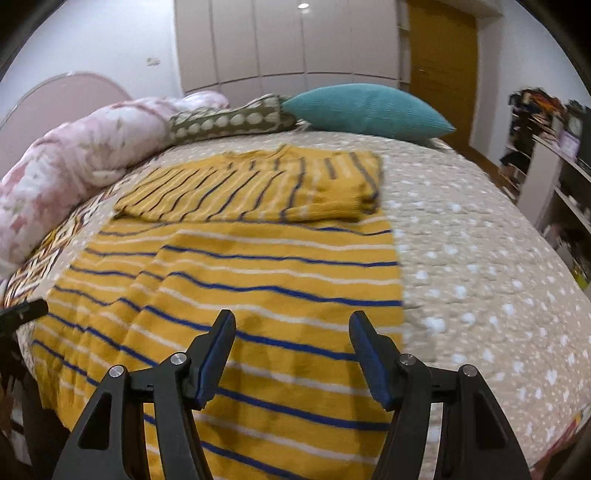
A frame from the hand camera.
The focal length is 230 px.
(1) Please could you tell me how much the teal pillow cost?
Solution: I can't tell its price from the photo.
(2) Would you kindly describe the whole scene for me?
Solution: A striped piece of clothing lies partly folded on a bed with a pale, spotted cover, and two black gripper fingers reach in from the bottom of the view. Pillows and a bundled pink and white floral quilt rest towards the back of the bed. Behind it are pale cupboards, a brown door and cluttered shelves on the right.
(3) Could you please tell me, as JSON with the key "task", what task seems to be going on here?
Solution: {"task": "folding a garment on a bed"}
(4) So how far away from us is the teal pillow at (366, 106) in this picture? Give it in inches.
Solution: 17.2 inches
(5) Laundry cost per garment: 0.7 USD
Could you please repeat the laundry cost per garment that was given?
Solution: 0.7 USD
